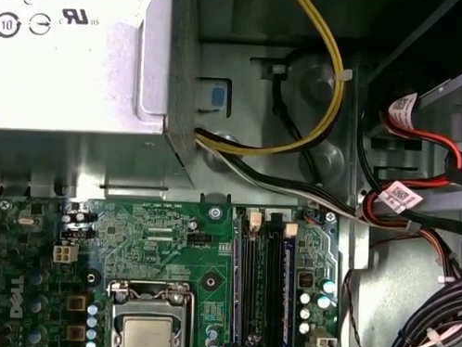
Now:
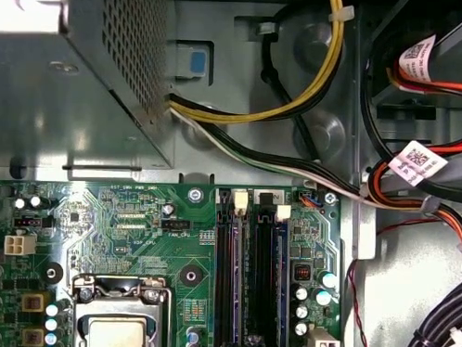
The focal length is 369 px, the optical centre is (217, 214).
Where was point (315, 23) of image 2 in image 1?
[320, 64]
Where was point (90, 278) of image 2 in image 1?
[125, 283]
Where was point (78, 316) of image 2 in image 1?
[114, 315]
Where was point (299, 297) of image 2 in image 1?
[302, 301]
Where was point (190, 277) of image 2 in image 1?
[210, 283]
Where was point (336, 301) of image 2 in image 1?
[334, 304]
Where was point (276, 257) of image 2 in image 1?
[284, 267]
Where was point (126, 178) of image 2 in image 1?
[155, 197]
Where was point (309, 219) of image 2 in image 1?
[312, 234]
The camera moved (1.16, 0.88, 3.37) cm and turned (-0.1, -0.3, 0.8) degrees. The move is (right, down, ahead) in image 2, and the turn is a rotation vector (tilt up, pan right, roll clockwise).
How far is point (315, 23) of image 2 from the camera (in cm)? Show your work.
Same point in image 1: (320, 64)
Lens distortion: small
With the camera's turn undone = (320, 64) rotated by (0.1, 0.3, -0.8) degrees = (320, 62)
Disparity in y = 62 − 23 = 39 px
Pixels from centre = 62 − 214 = -152 px
Depth = (focal length × move down − pixels from centre × move ahead) ÷ disparity = (369 × 0.88 − (-152) × 3.37) ÷ 39 = (324.72 − (-512.24)) ÷ 39 = 836.96 ÷ 39 = 21.5 cm
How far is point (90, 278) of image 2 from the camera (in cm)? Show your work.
Same point in image 1: (125, 283)
Lens distortion: small
With the camera's turn undone = (125, 283) rotated by (0.1, 0.3, -0.8) degrees = (128, 284)
Disparity in x = 128 − 90 = 38 px
Pixels from centre = 128 − 217 = -89 px
Depth = (focal length × move right − pixels from centre × move ahead) ÷ disparity = (369 × 1.16 − (-89) × 3.37) ÷ 38 = (428.04 − (-299.93)) ÷ 38 = 727.97 ÷ 38 = 19.2 cm
